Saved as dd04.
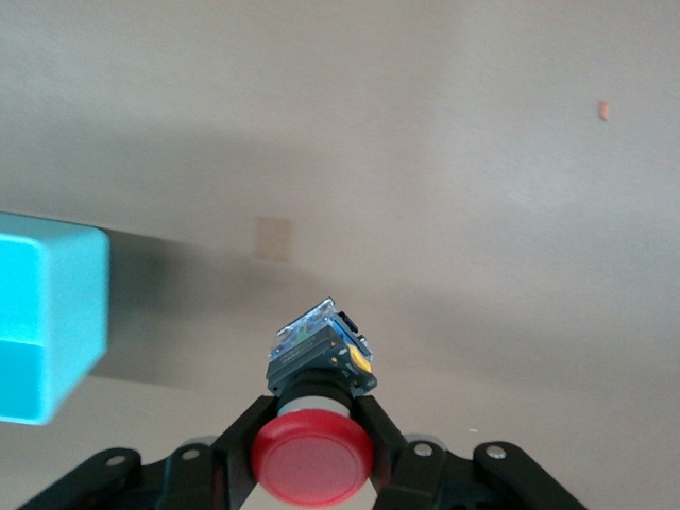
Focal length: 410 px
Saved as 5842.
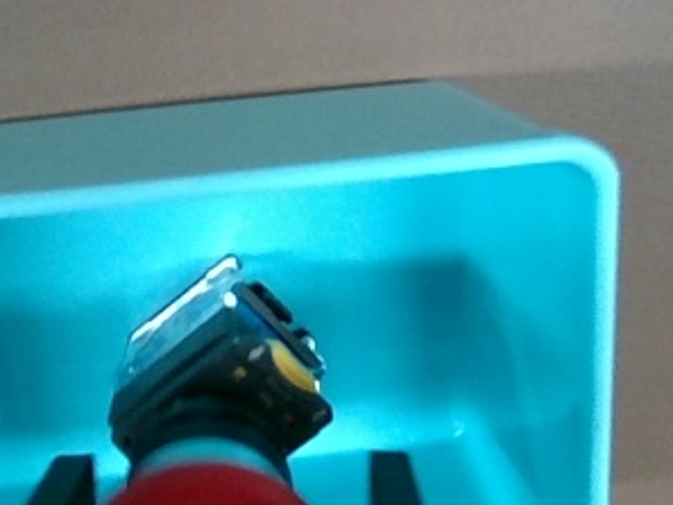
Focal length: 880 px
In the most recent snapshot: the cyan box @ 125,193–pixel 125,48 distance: 0.068 metres
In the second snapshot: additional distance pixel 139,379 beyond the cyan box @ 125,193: 0.048 metres
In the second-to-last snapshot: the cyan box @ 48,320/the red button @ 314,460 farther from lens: the cyan box
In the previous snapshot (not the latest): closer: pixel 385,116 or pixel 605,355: pixel 385,116
